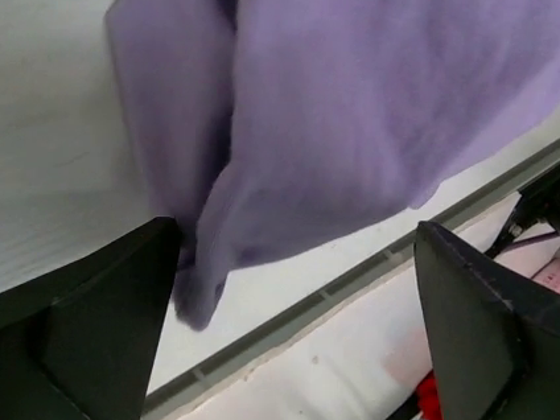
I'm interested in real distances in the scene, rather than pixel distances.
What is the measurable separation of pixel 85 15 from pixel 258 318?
0.191 meters

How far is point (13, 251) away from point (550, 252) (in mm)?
816

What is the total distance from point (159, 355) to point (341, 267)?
0.112 m

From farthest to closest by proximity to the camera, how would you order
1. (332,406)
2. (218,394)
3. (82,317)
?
1. (332,406)
2. (218,394)
3. (82,317)

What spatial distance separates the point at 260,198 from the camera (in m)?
0.128

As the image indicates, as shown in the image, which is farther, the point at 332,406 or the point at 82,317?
the point at 332,406

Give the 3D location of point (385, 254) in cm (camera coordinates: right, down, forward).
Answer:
(6.7, 2.8, 32.8)

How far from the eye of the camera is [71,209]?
14.7 cm

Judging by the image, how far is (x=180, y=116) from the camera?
0.134 m

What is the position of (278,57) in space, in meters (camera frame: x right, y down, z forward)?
(0.000, -0.034, 0.114)

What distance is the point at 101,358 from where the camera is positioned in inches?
4.08

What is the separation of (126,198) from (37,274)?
33 mm

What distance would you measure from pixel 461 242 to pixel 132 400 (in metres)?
0.084

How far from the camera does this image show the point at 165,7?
12.0cm

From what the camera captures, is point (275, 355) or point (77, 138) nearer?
point (77, 138)

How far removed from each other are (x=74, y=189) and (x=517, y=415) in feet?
0.387

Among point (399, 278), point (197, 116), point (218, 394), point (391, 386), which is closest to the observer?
point (197, 116)

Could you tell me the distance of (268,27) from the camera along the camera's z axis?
0.110 m

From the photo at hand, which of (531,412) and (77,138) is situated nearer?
(531,412)

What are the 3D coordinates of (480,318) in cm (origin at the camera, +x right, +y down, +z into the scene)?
(3.6, 1.9, 9.1)

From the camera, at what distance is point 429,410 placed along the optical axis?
78.0 centimetres

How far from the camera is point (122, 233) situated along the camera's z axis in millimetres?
165

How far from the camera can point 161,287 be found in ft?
0.463
